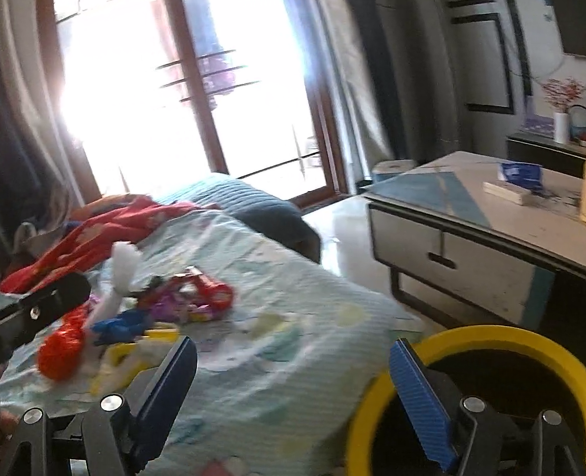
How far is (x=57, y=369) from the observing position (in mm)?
257

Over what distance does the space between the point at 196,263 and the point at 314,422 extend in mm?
323

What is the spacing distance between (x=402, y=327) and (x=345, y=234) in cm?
147.3

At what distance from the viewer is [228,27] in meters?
1.59

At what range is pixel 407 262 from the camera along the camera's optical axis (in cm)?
94.1

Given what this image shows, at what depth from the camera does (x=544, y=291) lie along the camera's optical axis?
0.51m

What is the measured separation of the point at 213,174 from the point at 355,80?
1077 mm

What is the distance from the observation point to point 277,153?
6.716ft

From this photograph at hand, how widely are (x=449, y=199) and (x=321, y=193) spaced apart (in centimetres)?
147.4

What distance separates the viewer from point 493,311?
690 millimetres

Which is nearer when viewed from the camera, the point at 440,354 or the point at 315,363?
the point at 315,363

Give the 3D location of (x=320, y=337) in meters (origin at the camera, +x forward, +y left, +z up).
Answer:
(0.267, -0.026, -0.091)

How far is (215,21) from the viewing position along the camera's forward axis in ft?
5.06

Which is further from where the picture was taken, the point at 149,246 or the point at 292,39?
the point at 292,39

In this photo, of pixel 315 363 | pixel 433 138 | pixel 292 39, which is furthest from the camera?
pixel 433 138

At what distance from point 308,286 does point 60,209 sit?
136.5 centimetres

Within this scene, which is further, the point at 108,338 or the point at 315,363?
the point at 108,338

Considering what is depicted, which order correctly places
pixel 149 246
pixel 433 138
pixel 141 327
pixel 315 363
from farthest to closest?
pixel 433 138 → pixel 149 246 → pixel 141 327 → pixel 315 363

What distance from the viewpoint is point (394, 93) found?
6.348ft

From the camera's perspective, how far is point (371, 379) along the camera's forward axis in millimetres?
254

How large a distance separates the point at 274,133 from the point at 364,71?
74.2 centimetres

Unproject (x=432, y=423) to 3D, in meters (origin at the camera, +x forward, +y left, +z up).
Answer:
(0.068, -0.041, -0.053)

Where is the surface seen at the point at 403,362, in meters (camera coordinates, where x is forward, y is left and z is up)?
(0.098, -0.041, -0.045)
